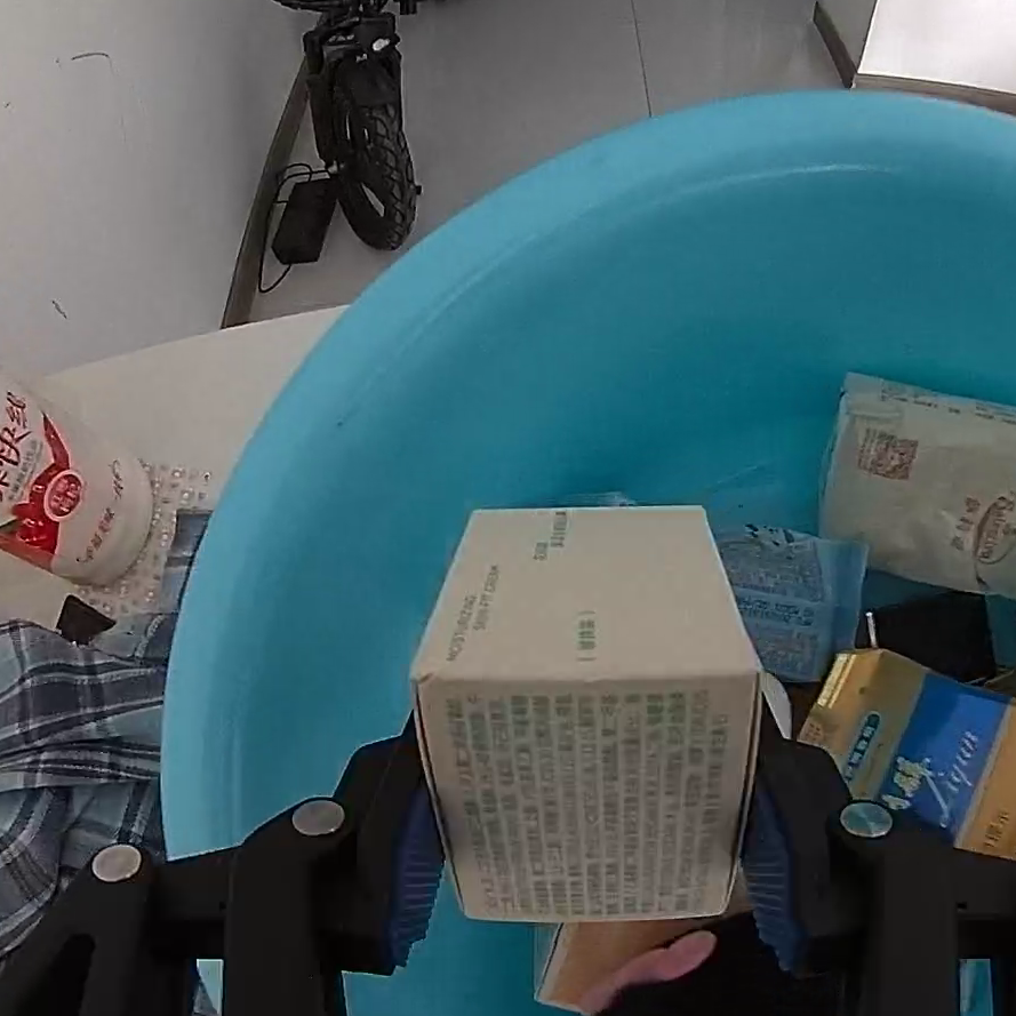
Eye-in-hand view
The real-world width of the beige cardboard box near (589, 662) is close to 4.1 centimetres.
Looking at the beige cardboard box near (589, 662) and the plaid cloth, the camera sits closer to the beige cardboard box.
